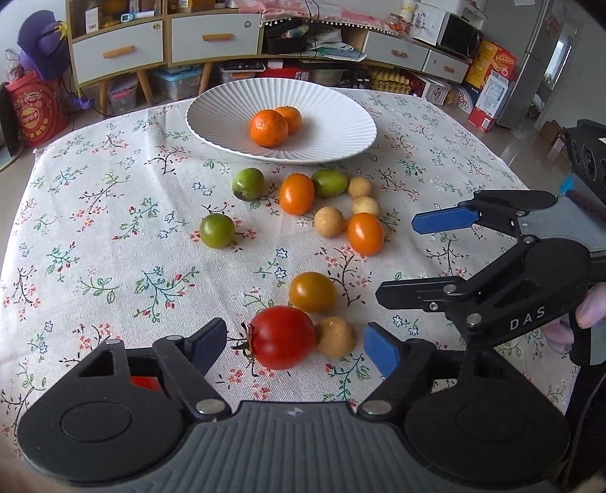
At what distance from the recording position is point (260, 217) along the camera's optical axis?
239 millimetres

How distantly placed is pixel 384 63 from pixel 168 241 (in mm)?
1520

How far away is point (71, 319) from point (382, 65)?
1.620 m

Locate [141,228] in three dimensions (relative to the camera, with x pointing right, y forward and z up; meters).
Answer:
(-0.130, 0.214, 0.026)

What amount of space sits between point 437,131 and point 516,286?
0.436 meters

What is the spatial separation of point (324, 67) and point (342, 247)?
128.0 cm

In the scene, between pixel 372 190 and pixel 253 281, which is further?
pixel 372 190

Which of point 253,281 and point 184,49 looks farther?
point 184,49

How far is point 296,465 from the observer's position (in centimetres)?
4.3

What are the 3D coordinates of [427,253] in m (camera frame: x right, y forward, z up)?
(0.126, 0.247, 0.006)

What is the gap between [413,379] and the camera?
0.070 metres

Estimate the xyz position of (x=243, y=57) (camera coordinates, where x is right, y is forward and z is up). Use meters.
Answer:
(-0.210, 0.936, 0.832)

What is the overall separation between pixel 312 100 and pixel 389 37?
124.2cm

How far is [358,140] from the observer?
270 millimetres

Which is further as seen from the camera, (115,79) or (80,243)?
(115,79)

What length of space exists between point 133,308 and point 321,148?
22.9 cm

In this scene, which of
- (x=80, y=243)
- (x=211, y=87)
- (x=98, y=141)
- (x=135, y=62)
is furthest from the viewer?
(x=211, y=87)

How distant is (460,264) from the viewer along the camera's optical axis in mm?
244

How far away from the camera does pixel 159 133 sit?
0.954ft

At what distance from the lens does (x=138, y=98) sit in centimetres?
91.9

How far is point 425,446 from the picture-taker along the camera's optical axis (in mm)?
44

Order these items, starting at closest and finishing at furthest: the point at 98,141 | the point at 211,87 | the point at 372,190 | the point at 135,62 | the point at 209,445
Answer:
the point at 209,445
the point at 372,190
the point at 98,141
the point at 135,62
the point at 211,87

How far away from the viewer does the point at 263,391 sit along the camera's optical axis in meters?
0.157
